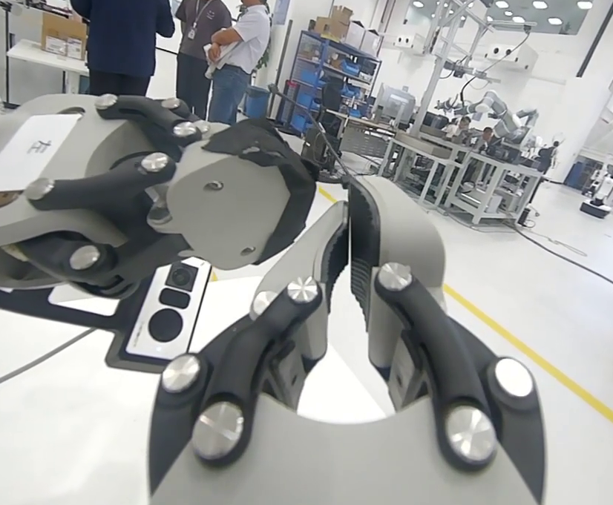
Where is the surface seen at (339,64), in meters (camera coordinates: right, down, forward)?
(0.545, -3.067, 4.897)

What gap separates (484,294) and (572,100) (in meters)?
5.566

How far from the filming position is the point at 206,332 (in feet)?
1.707

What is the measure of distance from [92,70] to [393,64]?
19.653 feet

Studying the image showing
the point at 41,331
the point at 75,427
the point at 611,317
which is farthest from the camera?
the point at 611,317

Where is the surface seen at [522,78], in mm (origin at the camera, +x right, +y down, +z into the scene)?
(4404, -3521, 5688)

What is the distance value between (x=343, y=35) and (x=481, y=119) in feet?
8.253

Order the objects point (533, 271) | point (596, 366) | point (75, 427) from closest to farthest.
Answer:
point (75, 427), point (596, 366), point (533, 271)

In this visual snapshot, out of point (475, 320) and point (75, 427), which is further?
point (475, 320)

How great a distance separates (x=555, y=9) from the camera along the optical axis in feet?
16.894

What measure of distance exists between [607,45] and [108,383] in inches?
310.91

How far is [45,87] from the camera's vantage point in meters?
2.996

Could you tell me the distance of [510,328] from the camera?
2035 mm

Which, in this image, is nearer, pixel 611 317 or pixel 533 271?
pixel 611 317

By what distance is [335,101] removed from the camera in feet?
14.756

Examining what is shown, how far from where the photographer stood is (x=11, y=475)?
34.3cm

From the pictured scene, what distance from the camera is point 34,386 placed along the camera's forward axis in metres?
0.407

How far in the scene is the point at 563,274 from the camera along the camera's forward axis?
311.7 centimetres

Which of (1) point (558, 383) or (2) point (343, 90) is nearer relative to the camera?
(1) point (558, 383)

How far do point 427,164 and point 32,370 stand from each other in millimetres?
4565

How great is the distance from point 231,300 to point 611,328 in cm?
305.6

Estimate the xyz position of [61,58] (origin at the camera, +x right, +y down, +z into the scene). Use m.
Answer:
(-1.676, -1.368, 2.334)

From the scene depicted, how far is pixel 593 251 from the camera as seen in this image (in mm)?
4011
